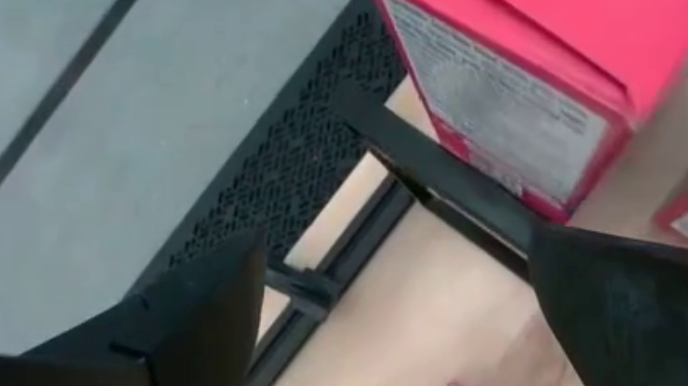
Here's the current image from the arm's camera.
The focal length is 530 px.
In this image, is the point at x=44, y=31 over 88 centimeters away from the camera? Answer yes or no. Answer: Yes.
